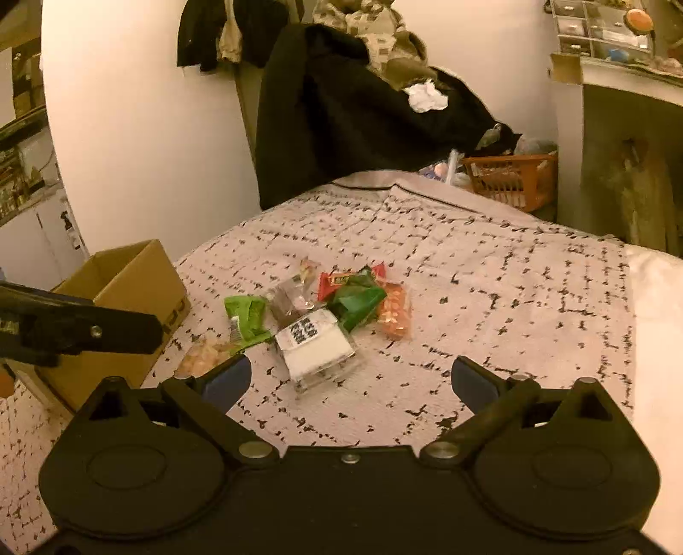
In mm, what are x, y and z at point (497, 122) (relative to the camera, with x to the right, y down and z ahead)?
(303, -327, 544)

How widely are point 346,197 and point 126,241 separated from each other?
1.120m

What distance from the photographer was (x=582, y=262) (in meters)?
0.267

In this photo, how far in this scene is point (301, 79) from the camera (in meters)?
0.457

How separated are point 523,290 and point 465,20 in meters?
0.816

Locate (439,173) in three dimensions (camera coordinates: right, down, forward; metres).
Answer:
(0.177, -0.213, 0.589)

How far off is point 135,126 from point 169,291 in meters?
1.207

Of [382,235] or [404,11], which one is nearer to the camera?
[382,235]

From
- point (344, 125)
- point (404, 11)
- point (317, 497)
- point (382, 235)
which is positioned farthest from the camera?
point (404, 11)

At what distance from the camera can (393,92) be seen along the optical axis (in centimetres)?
51.6

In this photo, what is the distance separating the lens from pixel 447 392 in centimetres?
19.2

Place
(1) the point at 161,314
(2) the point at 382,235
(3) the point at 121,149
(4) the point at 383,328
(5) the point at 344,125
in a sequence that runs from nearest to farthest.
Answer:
(4) the point at 383,328, (1) the point at 161,314, (2) the point at 382,235, (5) the point at 344,125, (3) the point at 121,149

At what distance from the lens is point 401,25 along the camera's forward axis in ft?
1.791

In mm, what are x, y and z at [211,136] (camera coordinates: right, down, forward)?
(-661, -692, 1305)

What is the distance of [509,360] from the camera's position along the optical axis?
0.658 feet

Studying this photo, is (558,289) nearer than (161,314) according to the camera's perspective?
Yes

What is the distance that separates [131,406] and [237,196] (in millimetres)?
1605

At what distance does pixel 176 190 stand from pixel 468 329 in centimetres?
142.3

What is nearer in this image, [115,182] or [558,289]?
[558,289]

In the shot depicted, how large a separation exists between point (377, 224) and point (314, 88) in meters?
0.275

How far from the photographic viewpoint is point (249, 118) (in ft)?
4.545

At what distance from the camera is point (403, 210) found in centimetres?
45.1

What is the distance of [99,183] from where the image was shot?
3.163ft
